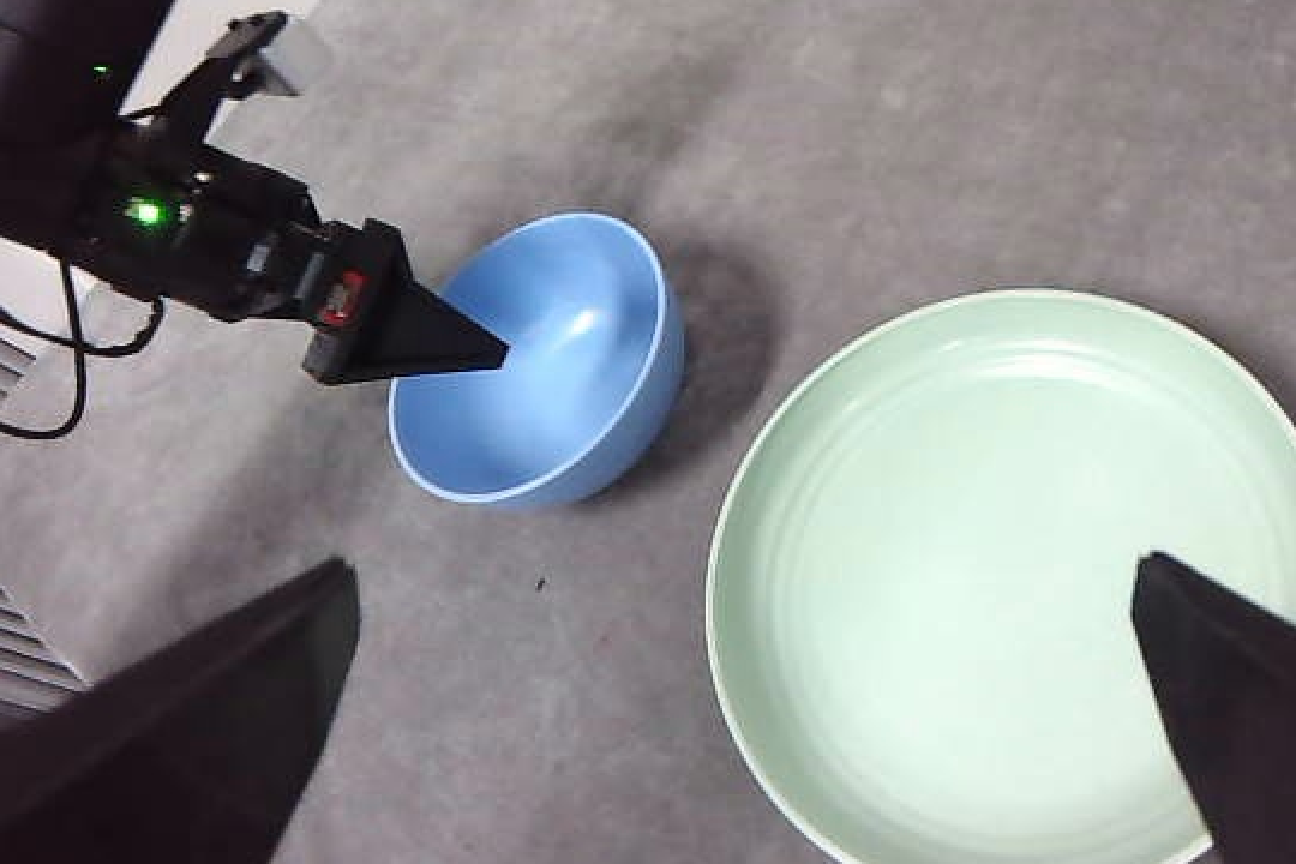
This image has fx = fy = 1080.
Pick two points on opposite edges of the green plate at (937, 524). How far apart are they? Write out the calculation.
Physical size ≈ 19.7 cm
Edge pixels: (846, 862), (1177, 324)
Size in pixels = sqrt((1177 - 846)^2 + (862 - 324)^2) = 632 px
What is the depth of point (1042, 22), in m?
0.482
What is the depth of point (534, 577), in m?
0.450
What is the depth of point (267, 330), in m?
0.626
